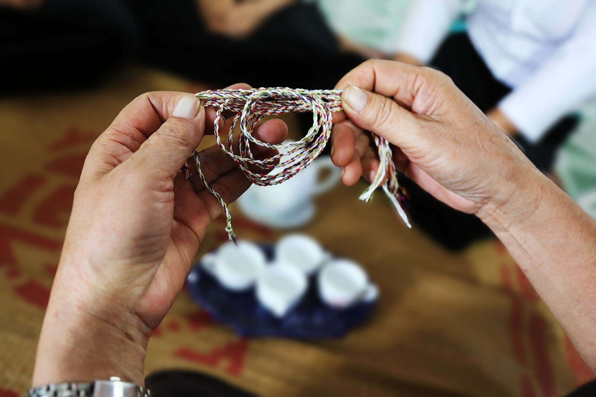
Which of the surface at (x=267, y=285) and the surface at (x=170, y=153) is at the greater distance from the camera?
The surface at (x=267, y=285)
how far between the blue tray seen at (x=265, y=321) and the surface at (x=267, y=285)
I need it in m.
0.051 meters
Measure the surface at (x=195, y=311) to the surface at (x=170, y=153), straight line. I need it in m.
0.369 meters
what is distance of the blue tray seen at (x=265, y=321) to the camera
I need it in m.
0.692 meters
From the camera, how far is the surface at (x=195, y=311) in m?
0.702 meters
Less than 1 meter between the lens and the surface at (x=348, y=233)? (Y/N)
Y
